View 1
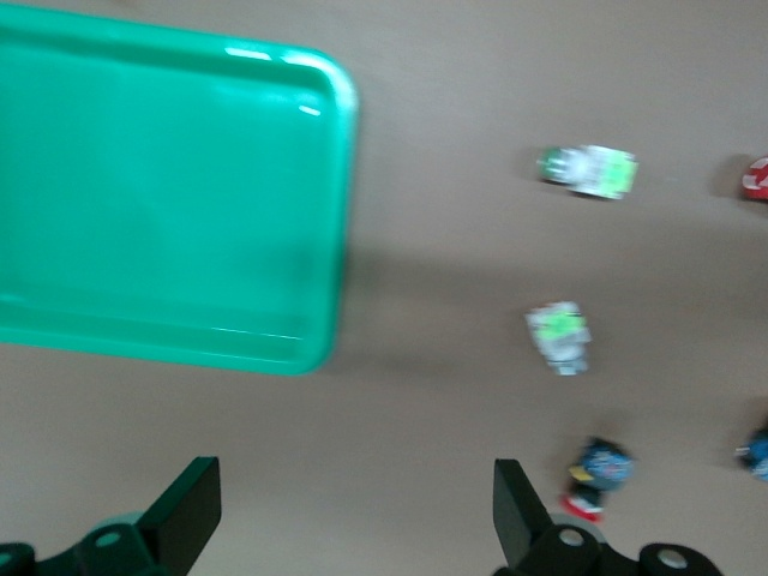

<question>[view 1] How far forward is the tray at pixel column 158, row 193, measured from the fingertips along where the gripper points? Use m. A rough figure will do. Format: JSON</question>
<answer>{"result_m": 0.25}</answer>
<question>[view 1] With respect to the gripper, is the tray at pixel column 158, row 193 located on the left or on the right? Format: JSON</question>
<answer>{"result": "left"}</answer>
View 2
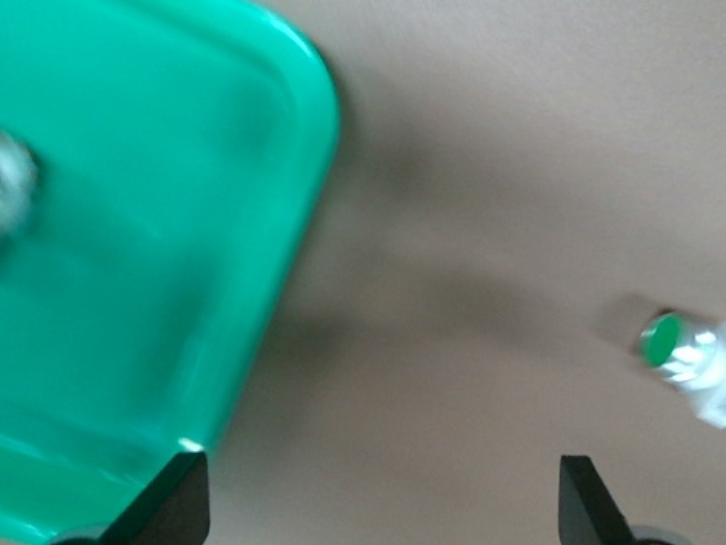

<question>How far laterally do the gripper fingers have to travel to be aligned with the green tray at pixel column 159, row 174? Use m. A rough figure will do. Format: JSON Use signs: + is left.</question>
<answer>{"left_m": 0.10}</answer>
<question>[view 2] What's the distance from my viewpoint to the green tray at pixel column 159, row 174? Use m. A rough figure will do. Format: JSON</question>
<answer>{"result_m": 0.25}</answer>
